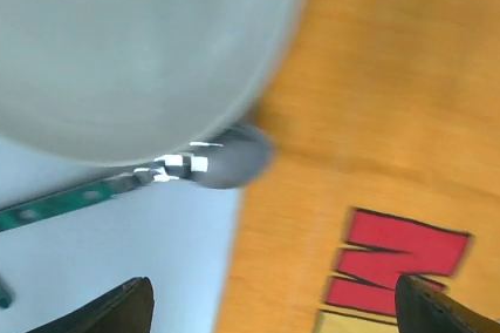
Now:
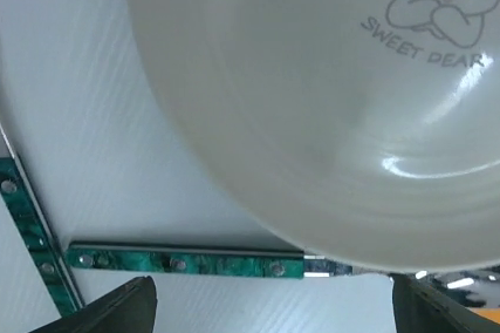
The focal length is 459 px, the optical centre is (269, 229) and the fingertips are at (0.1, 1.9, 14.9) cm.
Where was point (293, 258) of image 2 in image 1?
[97, 184]
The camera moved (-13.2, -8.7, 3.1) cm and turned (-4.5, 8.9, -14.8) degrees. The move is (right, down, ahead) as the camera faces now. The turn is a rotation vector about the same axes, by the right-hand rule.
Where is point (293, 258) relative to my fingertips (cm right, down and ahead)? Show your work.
In image 1: (97, 184)
Lens distortion: small
Without the rotation = (97, 184) rotated by (4.5, -8.9, 14.8) degrees = (32, 87)
Disparity in x = 32 - 293 = -261 px
Pixels from centre = 32 - 269 = -237 px
Depth = (focal length * move right - pixels from centre * move ahead) / disparity = (459 * (-13.2) - (-237) * 3.1) / (-261) = (-6058.8 - (-734.7)) / (-261) = -5324.1 / (-261) = 20.4 cm
Right of the camera = (x - centre x) * depth / focal length = (293 - 269) * 20.4 / 459 = 1.1 cm
Down from the camera = (y - centre y) * depth / focal length = (258 - 229) * 20.4 / 459 = 1.3 cm
Offset = (right, down, depth) - fingertips = (1.1, 1.3, 20.4) - (0.1, 1.9, 14.9) = (1.0, -0.6, 5.5) cm
Between the fingers? no
